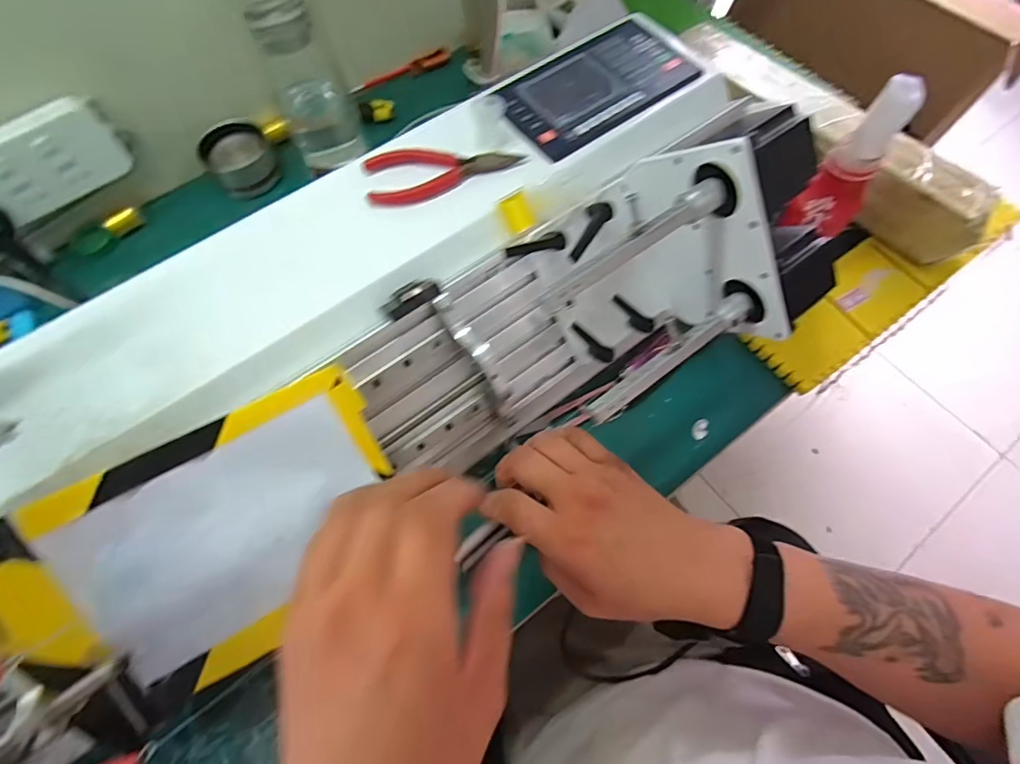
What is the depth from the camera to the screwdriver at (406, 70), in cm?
63.2
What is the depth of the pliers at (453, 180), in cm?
38.3
